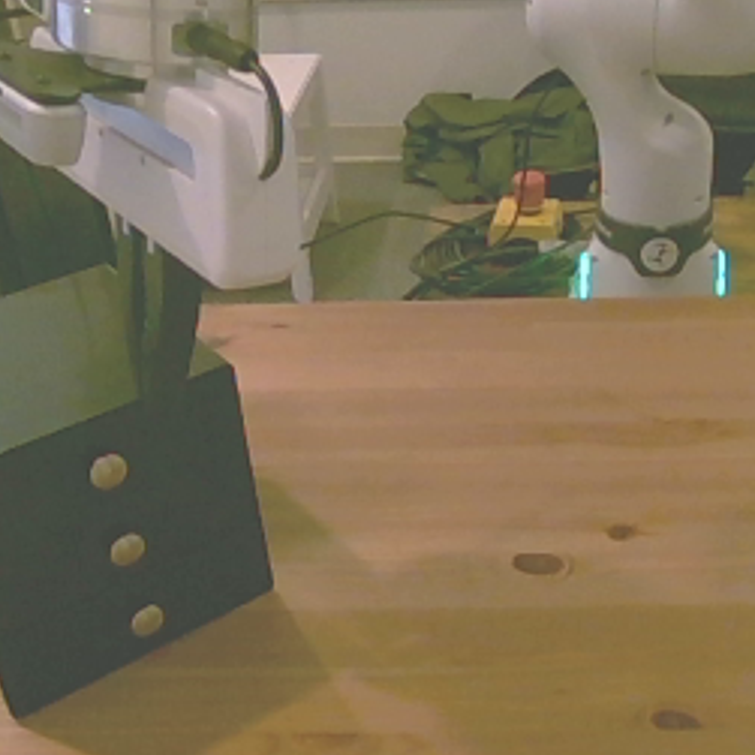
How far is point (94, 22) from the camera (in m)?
0.466
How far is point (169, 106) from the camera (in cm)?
47.1
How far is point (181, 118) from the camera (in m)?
0.465
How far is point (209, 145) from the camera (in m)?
0.451
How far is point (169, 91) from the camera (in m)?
0.469
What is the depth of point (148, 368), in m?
0.566
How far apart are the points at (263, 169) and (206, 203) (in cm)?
2.8
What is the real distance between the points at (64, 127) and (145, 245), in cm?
8.3
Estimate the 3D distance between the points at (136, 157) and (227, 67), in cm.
7.3
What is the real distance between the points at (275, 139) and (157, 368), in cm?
16.9
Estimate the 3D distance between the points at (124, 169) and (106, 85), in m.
0.042
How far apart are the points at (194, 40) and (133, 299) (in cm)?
14.1
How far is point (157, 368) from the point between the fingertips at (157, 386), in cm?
2.0
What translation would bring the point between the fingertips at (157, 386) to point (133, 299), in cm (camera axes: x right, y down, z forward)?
-0.4, -4.2, -2.7
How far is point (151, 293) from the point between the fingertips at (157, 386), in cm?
6.4
